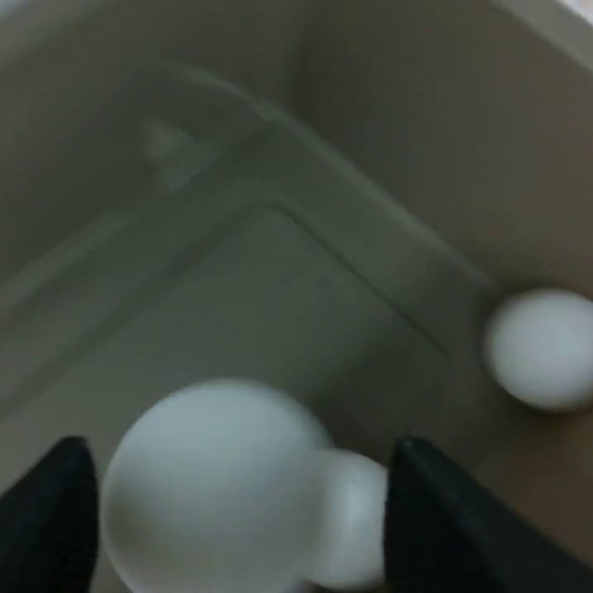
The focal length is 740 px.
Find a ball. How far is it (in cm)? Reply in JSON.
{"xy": [553, 336], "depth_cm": 23.9}
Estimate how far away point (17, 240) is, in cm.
25.7
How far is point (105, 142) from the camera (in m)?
0.257
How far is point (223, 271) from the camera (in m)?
0.277
